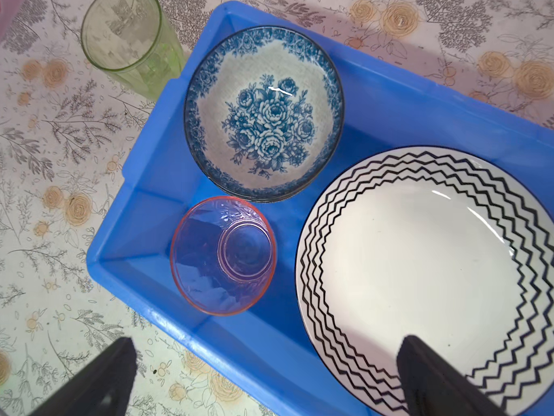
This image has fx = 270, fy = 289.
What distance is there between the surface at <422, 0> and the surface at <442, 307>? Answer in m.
Roughly 0.305 m.
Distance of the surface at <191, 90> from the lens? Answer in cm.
Roughly 19.8 cm.
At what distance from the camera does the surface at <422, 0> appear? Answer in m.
Roughly 0.304 m.
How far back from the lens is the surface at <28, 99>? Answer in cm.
Roughly 35.7 cm.
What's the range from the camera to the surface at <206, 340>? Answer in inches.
Roughly 8.0 in.
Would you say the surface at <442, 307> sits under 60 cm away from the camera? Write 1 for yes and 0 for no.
1
